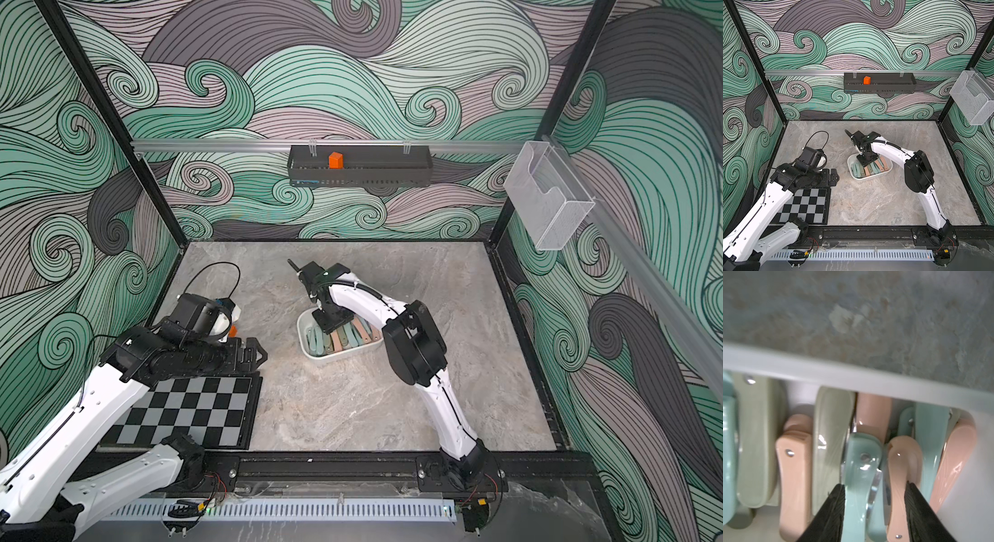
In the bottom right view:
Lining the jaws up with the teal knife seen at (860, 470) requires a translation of 7 millimetres to the left and 15 millimetres up.
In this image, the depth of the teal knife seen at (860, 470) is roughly 90 millimetres.
